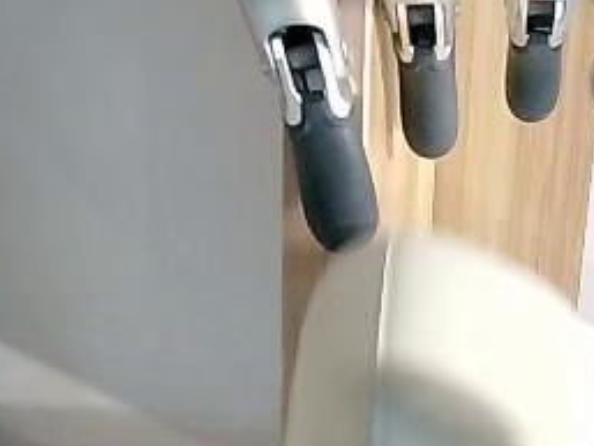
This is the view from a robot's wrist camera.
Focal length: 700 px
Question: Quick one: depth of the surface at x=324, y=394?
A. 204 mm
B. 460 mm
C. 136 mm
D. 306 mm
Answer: C

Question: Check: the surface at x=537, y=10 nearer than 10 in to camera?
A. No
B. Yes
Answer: B

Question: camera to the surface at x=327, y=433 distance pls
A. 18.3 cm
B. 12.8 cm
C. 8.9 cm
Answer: B

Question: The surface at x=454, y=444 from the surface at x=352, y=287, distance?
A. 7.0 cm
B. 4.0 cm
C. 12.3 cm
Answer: B

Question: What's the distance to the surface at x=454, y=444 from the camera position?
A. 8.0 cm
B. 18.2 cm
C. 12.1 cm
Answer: C

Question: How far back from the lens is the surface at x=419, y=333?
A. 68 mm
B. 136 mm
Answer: B

